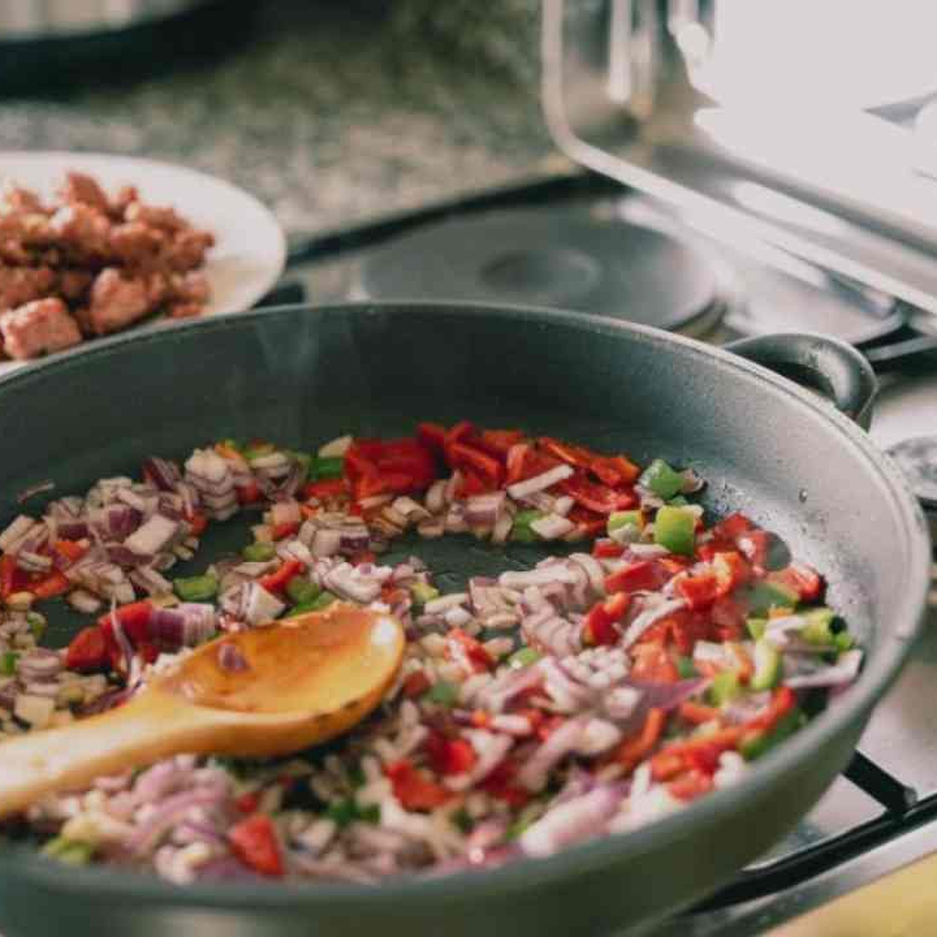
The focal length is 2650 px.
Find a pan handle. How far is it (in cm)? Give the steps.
Location: (817, 367)
Endpoints: (739, 339), (876, 396)
Apparent size = sqrt((876 - 739)^2 + (396 - 339)^2) = 148 px
Physical size ≈ 4.1 cm
Distance from the camera = focal length * physical size / apparent size = 2650 * 4.1 / 148 = 73.4 cm
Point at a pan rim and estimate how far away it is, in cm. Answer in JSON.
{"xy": [437, 885], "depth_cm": 57.2}
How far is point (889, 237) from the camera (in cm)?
94.0
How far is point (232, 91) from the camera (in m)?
1.231
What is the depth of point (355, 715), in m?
0.661
